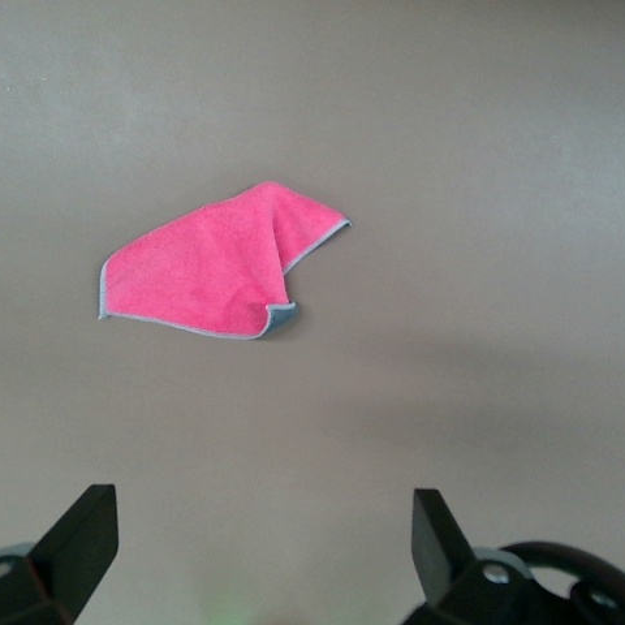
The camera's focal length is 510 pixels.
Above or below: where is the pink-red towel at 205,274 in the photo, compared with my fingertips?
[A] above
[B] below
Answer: [A]
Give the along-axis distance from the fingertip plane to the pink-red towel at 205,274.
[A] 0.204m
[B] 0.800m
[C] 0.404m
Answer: [C]
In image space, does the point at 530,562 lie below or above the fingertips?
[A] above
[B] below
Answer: [B]
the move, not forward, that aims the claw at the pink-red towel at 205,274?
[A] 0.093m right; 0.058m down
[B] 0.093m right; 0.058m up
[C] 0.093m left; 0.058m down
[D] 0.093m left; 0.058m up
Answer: [D]
